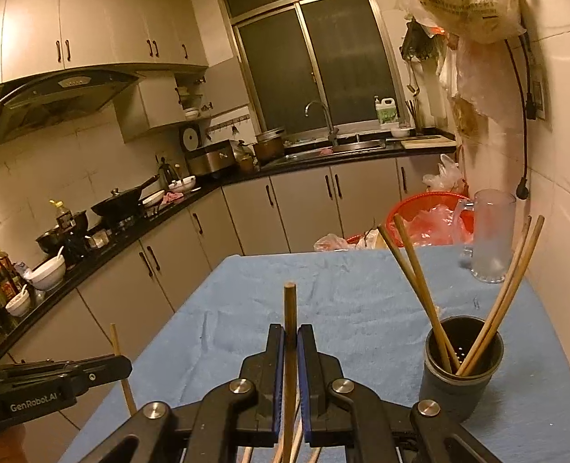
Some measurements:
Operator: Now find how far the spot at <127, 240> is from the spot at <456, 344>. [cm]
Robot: Approximately 122.0 cm.
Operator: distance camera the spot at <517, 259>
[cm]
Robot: The spot at <517, 259> sits about 19.2 cm away.
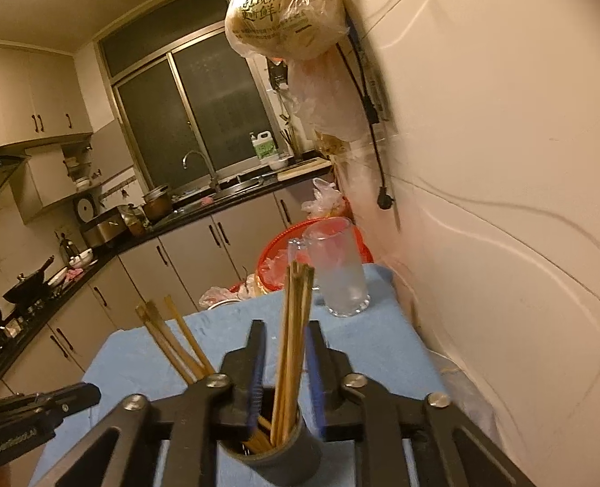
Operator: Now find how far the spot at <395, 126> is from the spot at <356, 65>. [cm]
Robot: Approximately 16.3 cm.
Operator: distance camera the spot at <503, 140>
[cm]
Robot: The spot at <503, 140> sits about 20.4 cm away.
